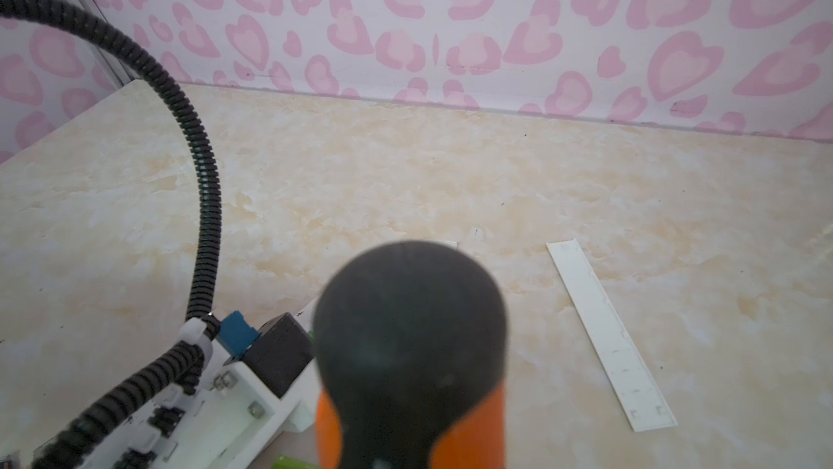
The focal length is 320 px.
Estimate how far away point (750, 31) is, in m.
0.357
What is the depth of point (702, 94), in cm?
40.9
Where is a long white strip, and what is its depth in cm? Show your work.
Location: (607, 334)
Edges: (592, 344), (625, 327)
Span in pixels = sqrt((625 - 592)^2 + (344 - 327)^2) = 37 px
Physical span ≈ 3.0 cm
Distance from the camera = focal length * physical span / span in pixels = 320 * 3.0 / 37 = 25.9 cm
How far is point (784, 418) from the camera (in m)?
0.213
